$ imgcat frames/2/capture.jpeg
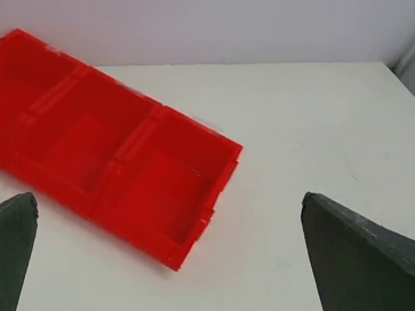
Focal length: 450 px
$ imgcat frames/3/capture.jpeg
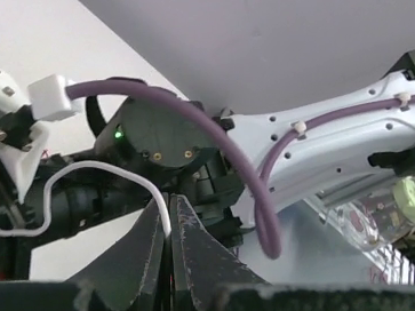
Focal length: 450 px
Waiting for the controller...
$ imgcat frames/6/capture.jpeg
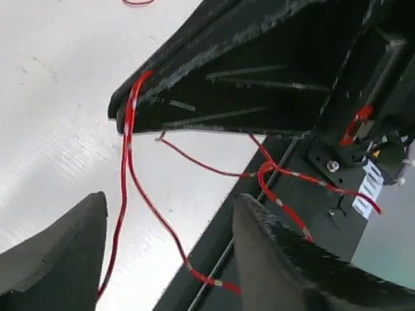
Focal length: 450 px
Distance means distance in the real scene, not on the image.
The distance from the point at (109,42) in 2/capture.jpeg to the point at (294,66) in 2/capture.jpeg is 15.2 in.
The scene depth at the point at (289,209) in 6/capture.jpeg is 19.9 in.
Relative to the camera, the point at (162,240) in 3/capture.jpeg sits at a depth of 4.0 in.
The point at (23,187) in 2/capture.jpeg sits 21.0 in from the camera.
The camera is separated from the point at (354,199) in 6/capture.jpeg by 21.9 in.
